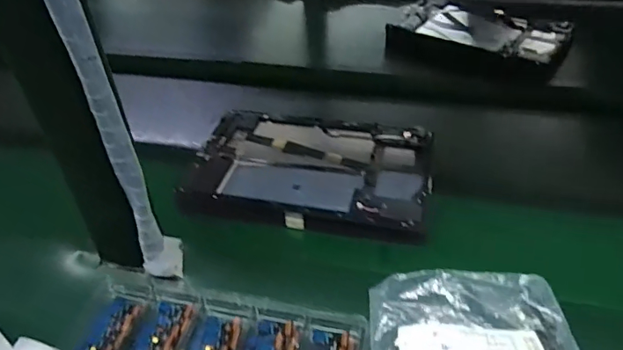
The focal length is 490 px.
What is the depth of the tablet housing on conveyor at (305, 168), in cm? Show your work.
Edges: (196, 153), (433, 183)
Actual span: about 23.9 cm
Span in pixels = sqrt((433 - 196)^2 + (183 - 153)^2) = 239 px
Distance = focal length * actual span / span in pixels = 490 * 23.9 / 239 = 49.0 cm
